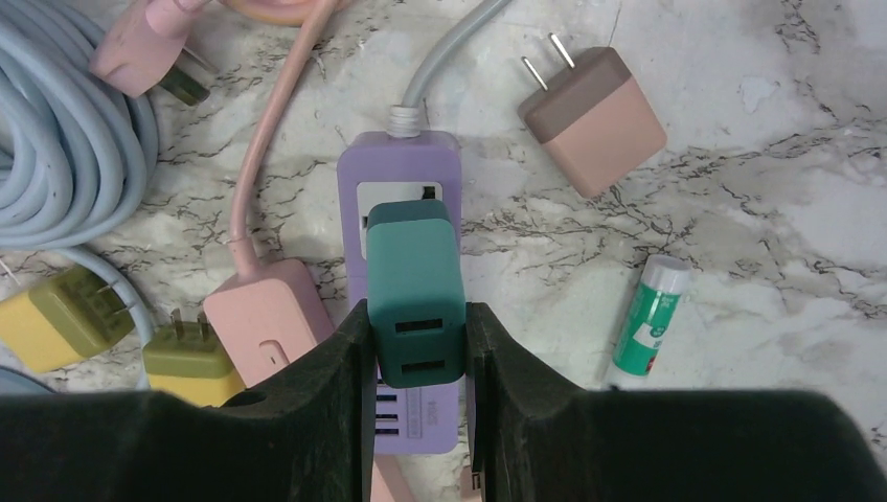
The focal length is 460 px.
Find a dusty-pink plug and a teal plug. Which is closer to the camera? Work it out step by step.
Dusty-pink plug: pixel (137, 52), depth ≈ 15.5 cm
Teal plug: pixel (414, 274), depth ≈ 12.5 cm
Depths: 12.5 < 15.5
Closer to the camera: teal plug
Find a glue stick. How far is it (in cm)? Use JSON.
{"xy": [663, 284], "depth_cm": 20.9}
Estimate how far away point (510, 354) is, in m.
0.097
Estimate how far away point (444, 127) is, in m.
0.198
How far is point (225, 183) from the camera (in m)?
0.208
